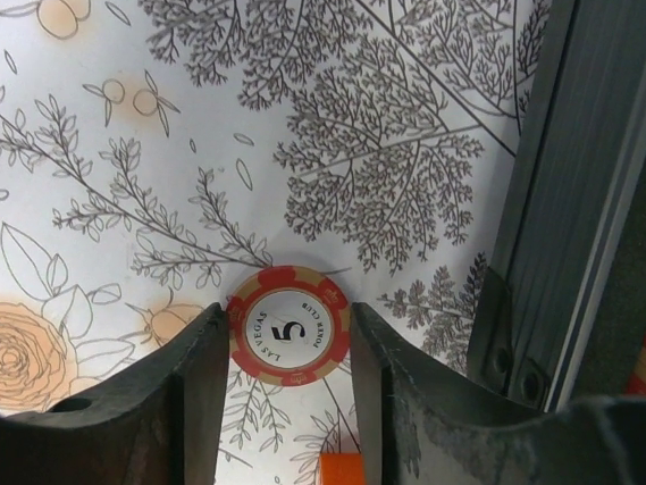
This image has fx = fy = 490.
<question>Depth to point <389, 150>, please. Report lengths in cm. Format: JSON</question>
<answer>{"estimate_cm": 14.0}</answer>
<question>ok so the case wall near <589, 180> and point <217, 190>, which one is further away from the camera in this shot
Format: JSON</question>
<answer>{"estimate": "point <217, 190>"}</answer>
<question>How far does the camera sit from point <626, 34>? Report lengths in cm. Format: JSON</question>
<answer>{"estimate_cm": 9.5}</answer>
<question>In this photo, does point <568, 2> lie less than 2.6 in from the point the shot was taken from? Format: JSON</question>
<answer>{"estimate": false}</answer>
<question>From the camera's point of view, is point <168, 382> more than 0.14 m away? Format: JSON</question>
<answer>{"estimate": false}</answer>
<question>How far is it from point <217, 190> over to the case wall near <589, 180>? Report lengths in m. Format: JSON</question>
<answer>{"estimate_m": 0.092}</answer>
